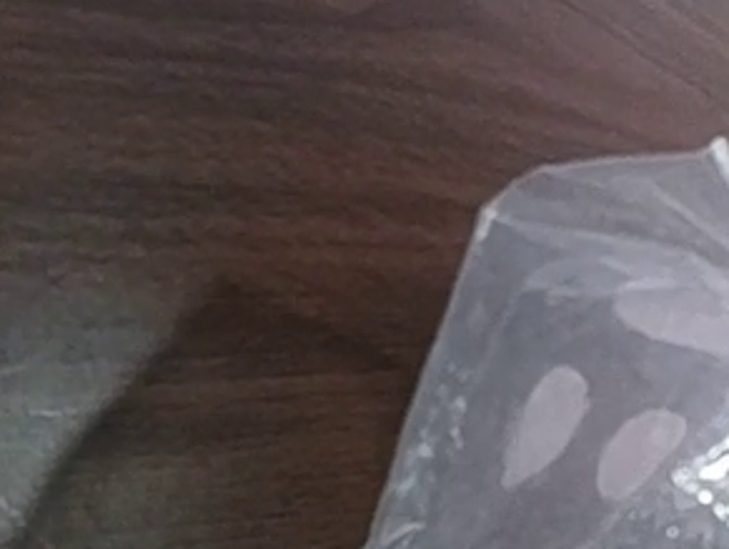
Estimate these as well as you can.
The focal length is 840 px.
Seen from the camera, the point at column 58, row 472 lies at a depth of 4.8 inches.
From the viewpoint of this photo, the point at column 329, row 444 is 6.1 inches away.
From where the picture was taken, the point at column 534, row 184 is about 8.3 inches away.
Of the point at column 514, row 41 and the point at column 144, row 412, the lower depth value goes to the point at column 144, row 412.
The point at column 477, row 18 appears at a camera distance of 8.5 inches.
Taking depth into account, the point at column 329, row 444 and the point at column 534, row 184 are 3.7 inches apart.
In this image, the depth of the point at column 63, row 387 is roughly 5.0 inches.
